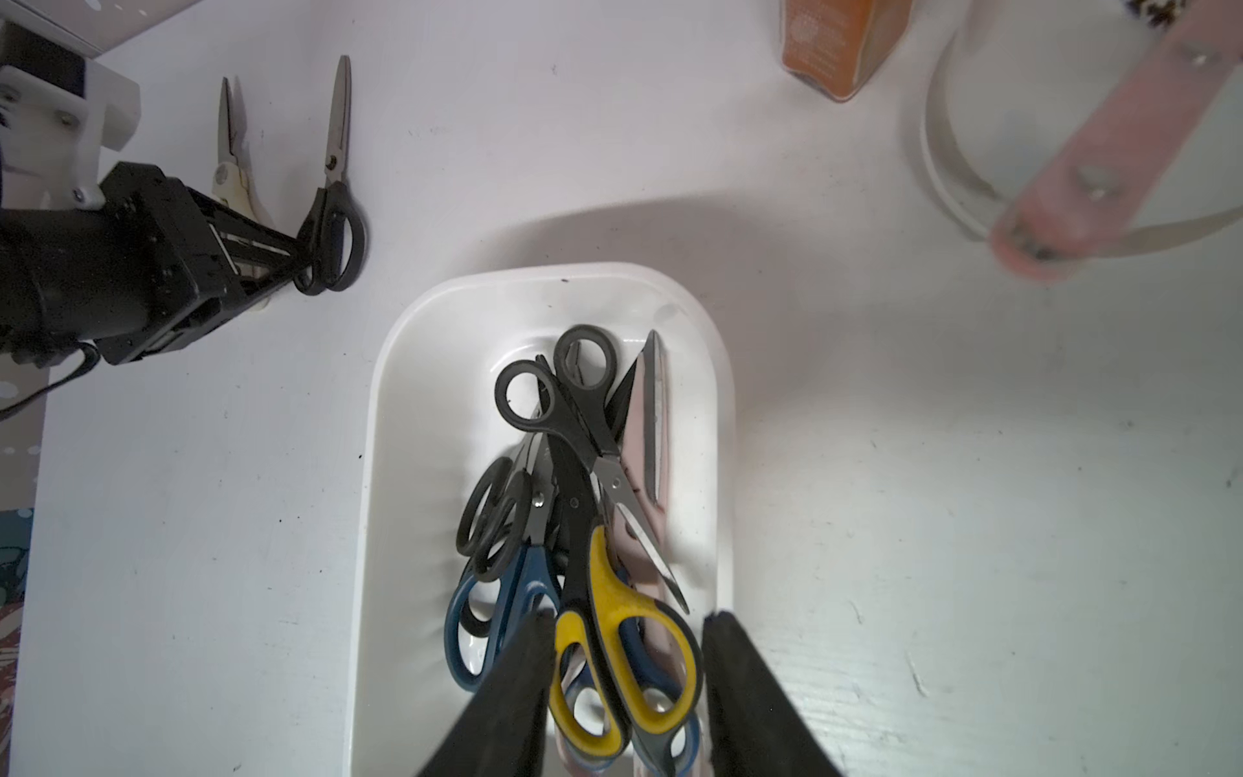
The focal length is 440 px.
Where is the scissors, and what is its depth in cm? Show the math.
Pixel: (334, 270)
Endpoints: (329, 289), (343, 55)
Size in the image = sqrt((343 - 329)**2 + (289 - 55)**2) = 234 px
Real size ~ 16.6 cm
Depth = focal length * real size / size in the image = 440 * 16.6 / 234 = 31.2 cm
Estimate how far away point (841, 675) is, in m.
0.19
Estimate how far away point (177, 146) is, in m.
0.38
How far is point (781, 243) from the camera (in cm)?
21.0
